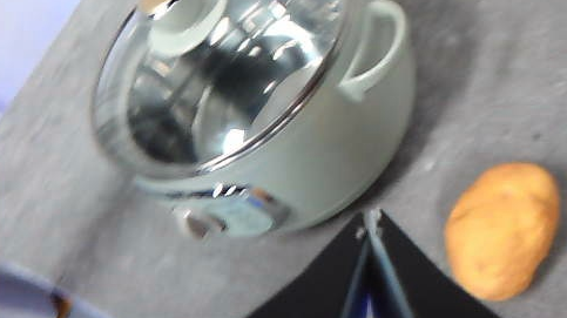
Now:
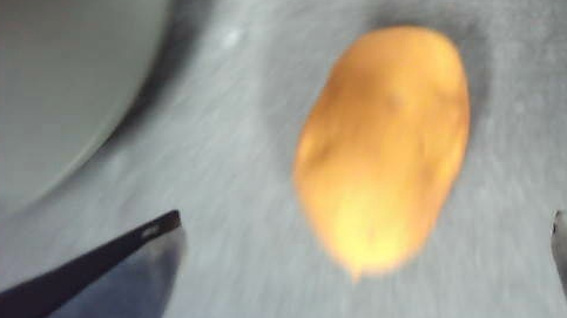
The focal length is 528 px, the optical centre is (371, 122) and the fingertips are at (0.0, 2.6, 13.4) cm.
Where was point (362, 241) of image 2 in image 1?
[475, 269]
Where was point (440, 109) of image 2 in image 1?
[532, 204]
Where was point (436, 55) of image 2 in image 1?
[535, 176]
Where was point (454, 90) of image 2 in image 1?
[544, 197]
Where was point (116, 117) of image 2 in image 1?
[355, 195]
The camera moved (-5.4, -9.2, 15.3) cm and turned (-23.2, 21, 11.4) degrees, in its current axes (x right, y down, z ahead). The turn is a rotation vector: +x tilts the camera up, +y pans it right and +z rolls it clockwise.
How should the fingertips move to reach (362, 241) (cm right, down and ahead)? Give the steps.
In image 1: (475, 269)
Lens distortion: small
Without the rotation = (475, 269) rotated by (23.2, -21, -11.4) degrees = (283, 47)
Shift in y = 47 - 241 = -194 px
Pixels from centre = 47 - 122 = -75 px
Depth = (focal length · move down - pixels from centre · move ahead) / shift = (528 · (-9.2) - (-75) · 15.3) / (-194) = (-4857.6 - (-1147.5)) / (-194) = -3710.1 / (-194) = 19.1 cm
Right of the camera = (x - centre x) · depth / focal length = (362 - 371) · 19.1 / 528 = -0.3 cm
Down from the camera = (y - centre y) · depth / focal length = (241 - 122) · 19.1 / 528 = 4.3 cm
Offset = (right, down, depth) - fingertips = (-0.3, 4.3, 19.1) - (0.0, 2.6, 13.4) = (-0.3, 1.7, 5.7) cm
If I closed now, would that point be between the fingertips? no
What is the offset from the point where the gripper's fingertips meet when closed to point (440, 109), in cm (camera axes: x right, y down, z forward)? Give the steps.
In image 1: (532, 204)
Lens distortion: small
Without the rotation = (532, 204) rotated by (23.2, -21, -11.4) degrees = (325, -27)
Shift in y = -27 - 109 = -136 px
Pixels from centre = -27 - 122 = -149 px
Depth = (focal length · move down - pixels from centre · move ahead) / shift = (528 · (-9.2) - (-149) · 15.3) / (-136) = (-4857.6 - (-2279.7)) / (-136) = -2577.9 / (-136) = 19.0 cm
Right of the camera = (x - centre x) · depth / focal length = (440 - 371) · 19.0 / 528 = 2.5 cm
Down from the camera = (y - centre y) · depth / focal length = (109 - 122) · 19.0 / 528 = -0.5 cm
Offset = (right, down, depth) - fingertips = (2.5, -0.5, 19.0) - (0.0, 2.6, 13.4) = (2.5, -3.1, 5.6) cm
If I closed now, would that point be between the fingertips? no
